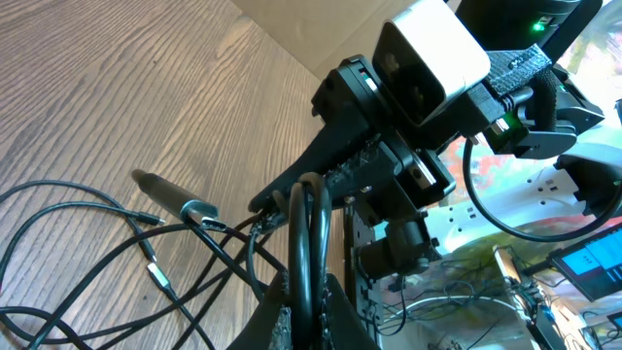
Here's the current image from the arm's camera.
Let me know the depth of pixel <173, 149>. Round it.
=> The depth is 44cm.
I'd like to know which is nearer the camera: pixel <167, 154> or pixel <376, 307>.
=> Pretty sure it's pixel <167, 154>.
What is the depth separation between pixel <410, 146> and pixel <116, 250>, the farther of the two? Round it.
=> That's about 14cm.
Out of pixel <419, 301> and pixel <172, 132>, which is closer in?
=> It's pixel <172, 132>.
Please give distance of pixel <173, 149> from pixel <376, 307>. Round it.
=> roughly 41cm
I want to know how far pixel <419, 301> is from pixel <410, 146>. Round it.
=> Around 163cm.
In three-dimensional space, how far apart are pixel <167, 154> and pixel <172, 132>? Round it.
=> I'd say 4cm.
